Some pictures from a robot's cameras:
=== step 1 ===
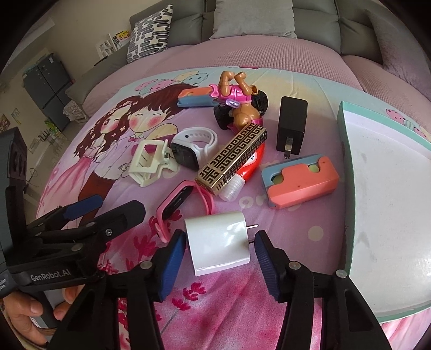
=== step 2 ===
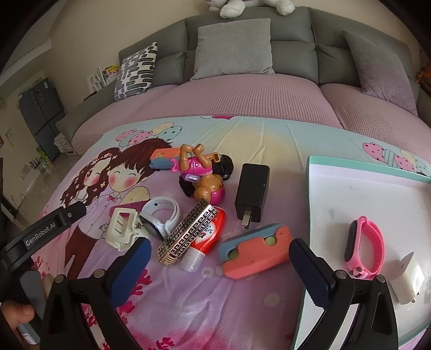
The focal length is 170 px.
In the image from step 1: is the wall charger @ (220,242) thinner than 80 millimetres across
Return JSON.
{"result": true}
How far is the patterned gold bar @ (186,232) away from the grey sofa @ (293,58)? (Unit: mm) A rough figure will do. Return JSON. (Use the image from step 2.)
{"result_mm": 899}
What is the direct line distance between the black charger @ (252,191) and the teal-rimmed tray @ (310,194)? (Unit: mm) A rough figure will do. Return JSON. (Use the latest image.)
{"result_mm": 59}
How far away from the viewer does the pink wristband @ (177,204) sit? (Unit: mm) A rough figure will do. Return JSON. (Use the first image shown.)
{"result_mm": 153}
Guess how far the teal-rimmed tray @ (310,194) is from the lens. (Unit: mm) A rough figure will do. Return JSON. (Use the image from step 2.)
{"result_mm": 147}
